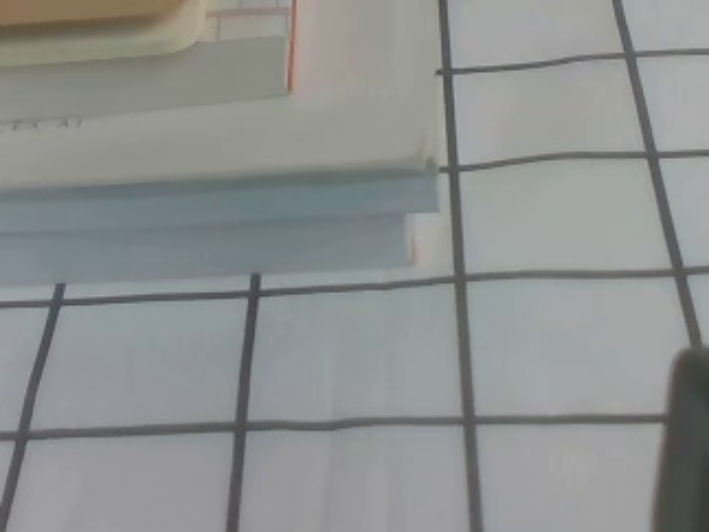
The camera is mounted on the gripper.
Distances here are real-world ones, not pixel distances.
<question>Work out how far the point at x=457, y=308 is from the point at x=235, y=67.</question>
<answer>Estimated: 80 millimeters.</answer>
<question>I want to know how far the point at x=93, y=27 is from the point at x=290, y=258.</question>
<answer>Looks like 76 millimeters.</answer>
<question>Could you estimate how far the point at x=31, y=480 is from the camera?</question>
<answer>Roughly 300 millimeters.</answer>
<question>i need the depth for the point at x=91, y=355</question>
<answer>Roughly 324 millimeters.</answer>
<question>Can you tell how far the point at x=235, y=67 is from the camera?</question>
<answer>The depth is 323 millimeters.</answer>
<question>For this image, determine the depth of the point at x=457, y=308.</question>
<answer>The camera is 319 millimeters from the point at x=457, y=308.</answer>
